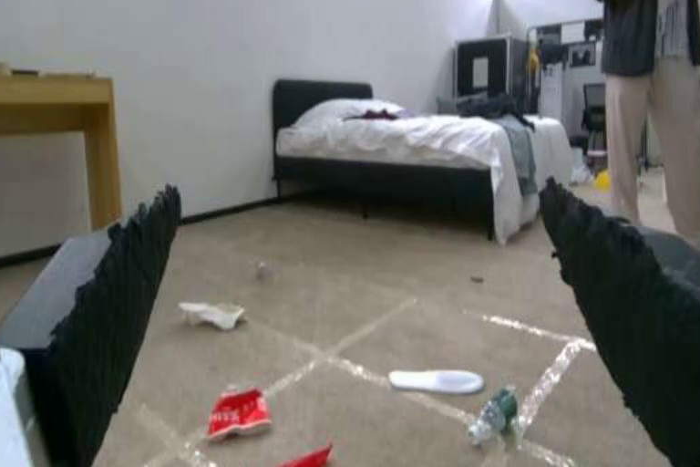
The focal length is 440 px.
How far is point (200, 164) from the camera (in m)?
3.376
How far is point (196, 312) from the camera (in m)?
1.720
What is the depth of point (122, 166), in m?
2.929
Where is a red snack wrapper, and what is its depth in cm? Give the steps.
Location: (240, 412)
Edge pixels: (209, 418), (267, 408)
Size in the image = √((267 − 209)² + (418 − 408)²) = 59 px
Actual size ≈ 15.1 cm
Depth = focal length × actual size ÷ size in the image = 440 × 15.1 ÷ 59 = 112.6 cm
